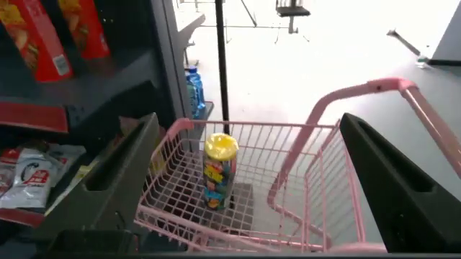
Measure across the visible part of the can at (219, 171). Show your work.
Actual size ≈ 7.2 cm
Edges: (203, 170), (235, 173)
Size in the image = √((235 - 203)² + (173 - 170)²) = 32 px
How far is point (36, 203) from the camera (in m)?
0.69
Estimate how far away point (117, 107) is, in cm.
74.7
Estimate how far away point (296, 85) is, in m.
2.43
